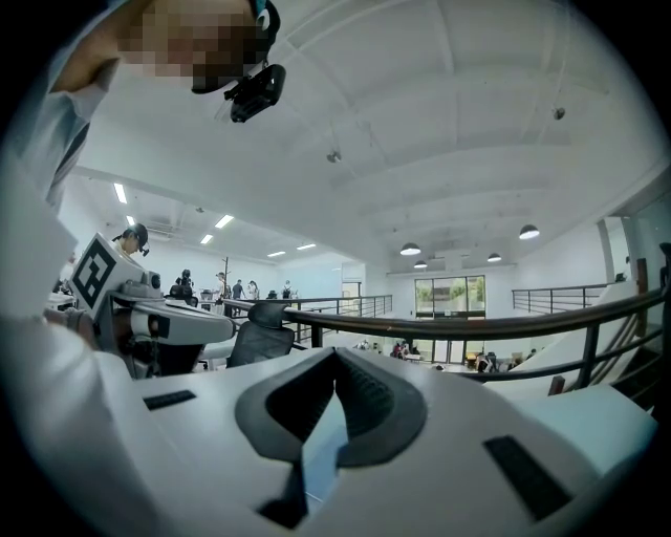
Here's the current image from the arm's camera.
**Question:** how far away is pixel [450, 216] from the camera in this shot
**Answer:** approximately 4.07 metres

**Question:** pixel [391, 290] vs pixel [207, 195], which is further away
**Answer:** pixel [391, 290]

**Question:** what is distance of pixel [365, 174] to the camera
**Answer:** approximately 3.05 metres

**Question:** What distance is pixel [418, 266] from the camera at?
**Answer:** approximately 5.94 metres

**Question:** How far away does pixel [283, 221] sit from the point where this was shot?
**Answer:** approximately 2.41 metres

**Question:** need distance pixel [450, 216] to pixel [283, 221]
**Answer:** approximately 4.65 metres

